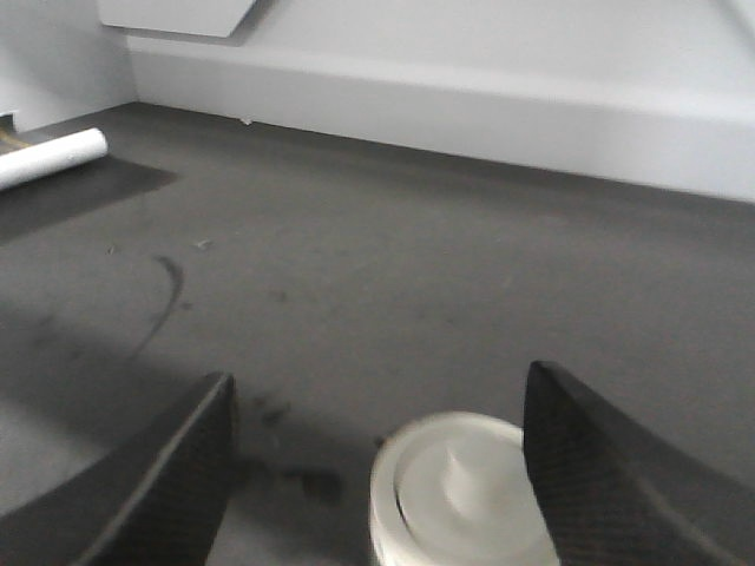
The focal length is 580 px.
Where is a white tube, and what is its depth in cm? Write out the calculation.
Position in the image: (40, 159)
Edges: (45, 142), (55, 171)
Apparent size = √((55 − 45)² + (171 − 142)²) = 31 px
Physical size ≈ 3.6 cm
Depth = focal length × physical size ÷ apparent size = 580 × 3.6 ÷ 31 = 67.4 cm
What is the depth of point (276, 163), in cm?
78.2
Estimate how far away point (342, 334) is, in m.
0.45
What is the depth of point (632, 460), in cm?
8.2
